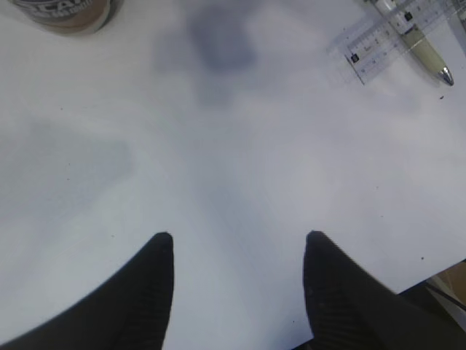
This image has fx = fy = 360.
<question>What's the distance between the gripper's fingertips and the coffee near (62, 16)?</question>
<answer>6.2 inches</answer>
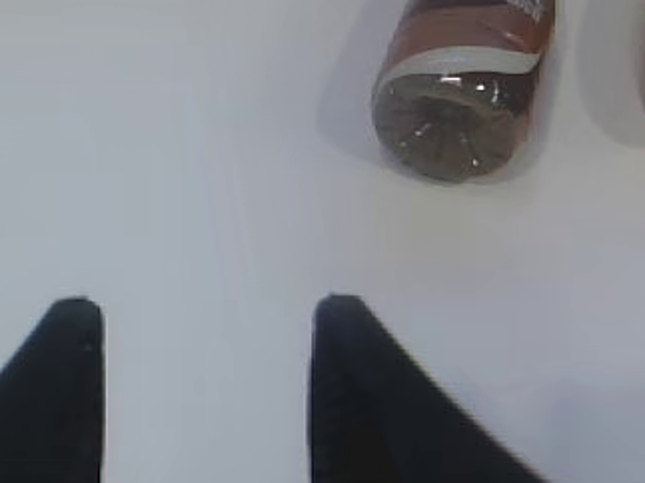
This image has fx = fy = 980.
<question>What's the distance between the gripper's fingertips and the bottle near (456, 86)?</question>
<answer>9.8 inches</answer>
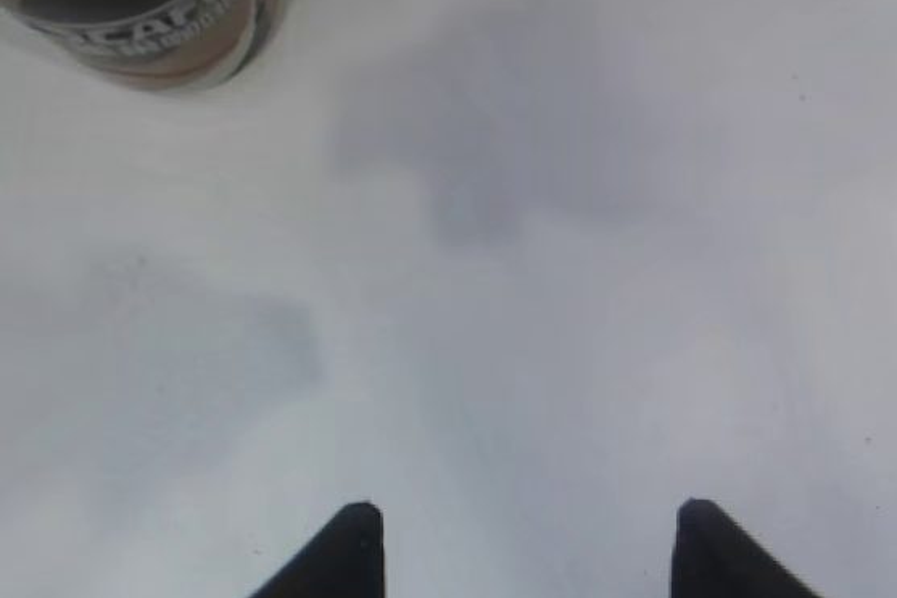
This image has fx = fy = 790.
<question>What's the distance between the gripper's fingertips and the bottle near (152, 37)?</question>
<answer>5.1 inches</answer>
